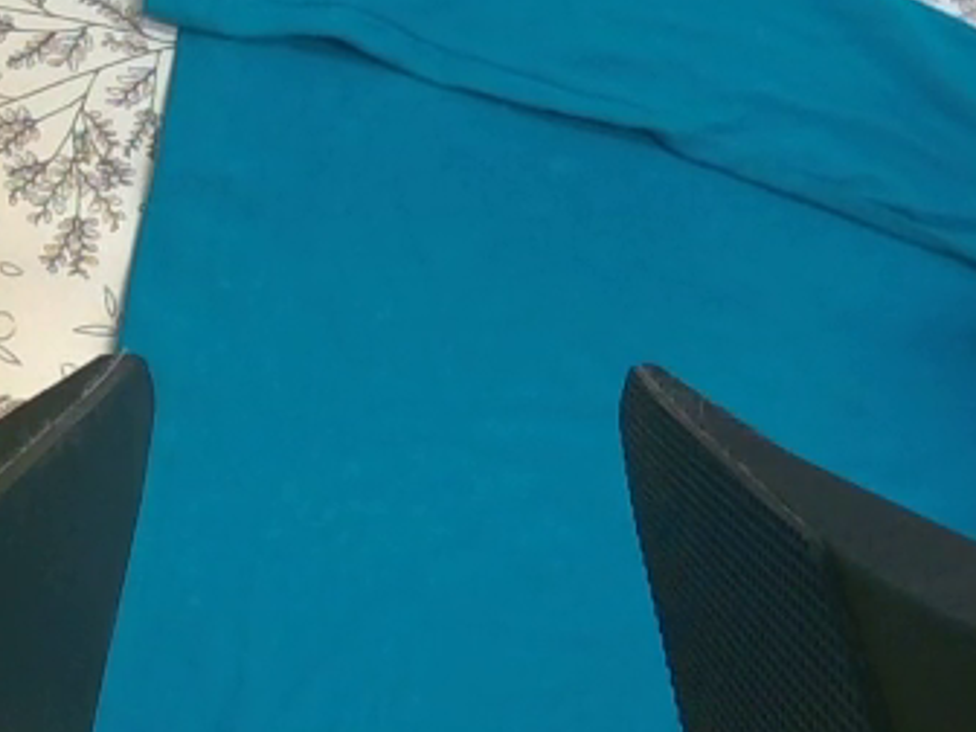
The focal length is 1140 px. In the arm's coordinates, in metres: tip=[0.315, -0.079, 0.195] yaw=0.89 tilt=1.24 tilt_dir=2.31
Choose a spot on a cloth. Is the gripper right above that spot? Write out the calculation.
Cloth: pixel (489, 76)
Going straight down, the gripper lands at: (112, 514)
Gap right in the image ≈ 0.113 m
Gap up in the image ≈ 0.150 m
Image right, in the arm's axes = (cos(yaw), sin(yaw)) = (cos(0.89), sin(0.89)) = (0.629, 0.777)
Image up, in the arm's axes = (-sin(yaw), cos(yaw)) = (-0.777, 0.629)
Move = gap right * image right + gap up * image up = 0.113 * (0.629, 0.777) + 0.150 * (-0.777, 0.629) = (-0.045, 0.182) m
Target = tip + move = (0.315, -0.079) + (-0.045, 0.182) = (0.270, 0.103) m
Length of the move = sqrt((-0.045)^2 + 0.182^2) = 0.187 m
Lined up (within 0.02 m)? 0.187 >= 0.02, so no
